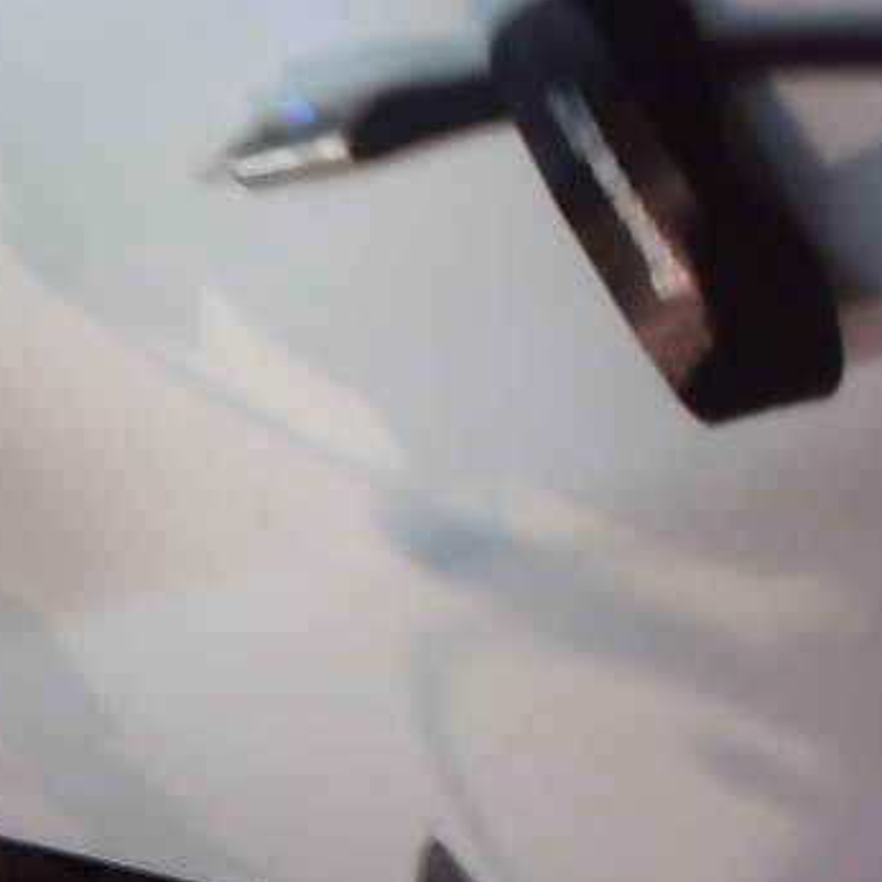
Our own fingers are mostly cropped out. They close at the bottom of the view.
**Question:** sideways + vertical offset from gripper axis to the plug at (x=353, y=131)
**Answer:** 1.3 cm right, 4.2 cm up

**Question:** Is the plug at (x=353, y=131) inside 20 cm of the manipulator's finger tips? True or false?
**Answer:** True

